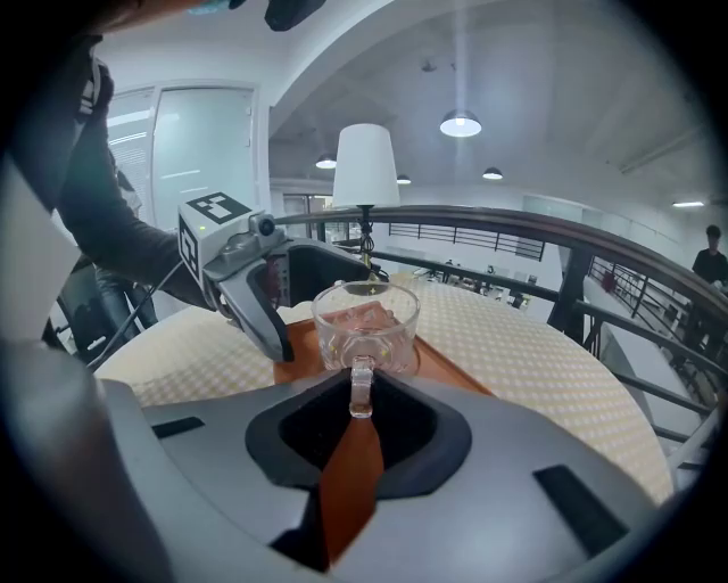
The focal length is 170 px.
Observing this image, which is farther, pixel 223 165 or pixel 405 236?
pixel 405 236

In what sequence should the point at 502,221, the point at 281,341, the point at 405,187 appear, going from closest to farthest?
1. the point at 281,341
2. the point at 502,221
3. the point at 405,187

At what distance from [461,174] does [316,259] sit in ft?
19.397

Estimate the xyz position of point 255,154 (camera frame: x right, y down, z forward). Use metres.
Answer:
(-1.024, -1.256, 1.205)

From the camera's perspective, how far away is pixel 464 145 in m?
3.340

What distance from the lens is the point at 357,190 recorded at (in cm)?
31.1

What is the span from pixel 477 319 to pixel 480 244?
20.643 ft

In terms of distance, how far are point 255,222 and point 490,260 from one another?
6.522m

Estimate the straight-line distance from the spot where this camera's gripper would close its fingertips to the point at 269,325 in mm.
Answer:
65

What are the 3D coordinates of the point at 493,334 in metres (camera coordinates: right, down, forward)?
(0.236, 0.085, 0.264)

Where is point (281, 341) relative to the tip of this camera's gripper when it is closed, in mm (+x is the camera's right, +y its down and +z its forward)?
(-49, -17, 0)

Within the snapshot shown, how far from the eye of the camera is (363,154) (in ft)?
0.946

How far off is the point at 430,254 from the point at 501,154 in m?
3.987

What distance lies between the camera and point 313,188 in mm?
4554

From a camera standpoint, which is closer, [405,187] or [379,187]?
[379,187]

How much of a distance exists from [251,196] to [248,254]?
1.762 meters

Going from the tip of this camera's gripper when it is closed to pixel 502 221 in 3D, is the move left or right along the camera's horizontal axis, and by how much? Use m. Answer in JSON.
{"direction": "right", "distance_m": 0.440}

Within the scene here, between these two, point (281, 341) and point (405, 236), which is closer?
point (281, 341)

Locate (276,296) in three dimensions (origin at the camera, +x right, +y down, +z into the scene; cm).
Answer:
(-10.7, 1.1, 19.6)

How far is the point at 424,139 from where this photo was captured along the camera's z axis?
3638 millimetres

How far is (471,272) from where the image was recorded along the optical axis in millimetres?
567

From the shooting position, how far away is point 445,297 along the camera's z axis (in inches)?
15.89

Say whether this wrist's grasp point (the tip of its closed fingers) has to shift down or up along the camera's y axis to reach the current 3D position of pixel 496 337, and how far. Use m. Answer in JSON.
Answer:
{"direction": "down", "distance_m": 0.036}

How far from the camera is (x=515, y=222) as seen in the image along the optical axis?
0.401m

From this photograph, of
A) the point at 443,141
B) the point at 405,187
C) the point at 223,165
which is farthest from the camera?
the point at 405,187

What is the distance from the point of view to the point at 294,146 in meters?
3.611

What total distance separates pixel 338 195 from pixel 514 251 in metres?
6.417
